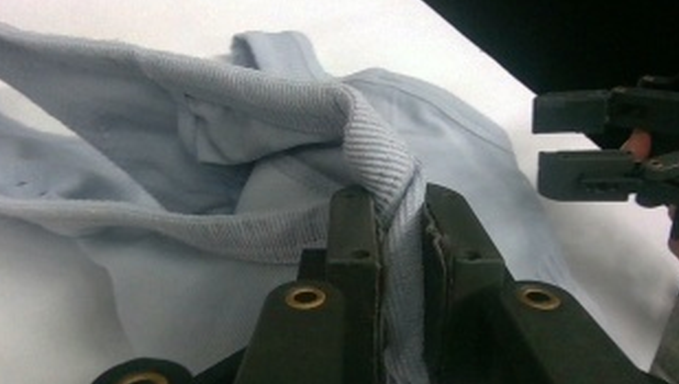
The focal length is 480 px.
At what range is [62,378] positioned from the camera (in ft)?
0.549

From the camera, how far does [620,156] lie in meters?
0.209

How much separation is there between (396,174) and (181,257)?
11.2 cm

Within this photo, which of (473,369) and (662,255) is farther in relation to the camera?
(662,255)

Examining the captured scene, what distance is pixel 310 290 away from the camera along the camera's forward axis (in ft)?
0.244

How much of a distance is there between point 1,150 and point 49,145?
1.8cm

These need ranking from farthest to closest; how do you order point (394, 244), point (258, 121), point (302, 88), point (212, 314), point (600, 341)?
point (212, 314) > point (258, 121) > point (302, 88) > point (394, 244) > point (600, 341)

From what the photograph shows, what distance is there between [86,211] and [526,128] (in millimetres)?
337

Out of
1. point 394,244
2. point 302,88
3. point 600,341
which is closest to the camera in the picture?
point 600,341

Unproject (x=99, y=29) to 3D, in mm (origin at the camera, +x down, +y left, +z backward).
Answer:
(-96, 141, -286)

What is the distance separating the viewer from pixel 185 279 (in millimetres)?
183

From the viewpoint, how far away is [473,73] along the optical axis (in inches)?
16.65

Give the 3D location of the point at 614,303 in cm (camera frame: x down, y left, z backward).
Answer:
(7.3, -17.8, -30.1)

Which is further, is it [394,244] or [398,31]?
[398,31]

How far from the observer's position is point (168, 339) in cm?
17.7

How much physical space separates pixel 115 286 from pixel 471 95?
1.025 ft

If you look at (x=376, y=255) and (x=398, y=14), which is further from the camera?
(x=398, y=14)

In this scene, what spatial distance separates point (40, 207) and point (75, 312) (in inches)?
1.66

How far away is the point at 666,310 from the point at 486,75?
0.236m

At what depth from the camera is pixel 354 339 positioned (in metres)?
0.081

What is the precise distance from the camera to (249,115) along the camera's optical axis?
154mm

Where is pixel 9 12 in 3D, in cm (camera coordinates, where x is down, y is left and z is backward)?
(-10.0, 18.2, -27.0)

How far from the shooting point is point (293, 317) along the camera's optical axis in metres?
0.068
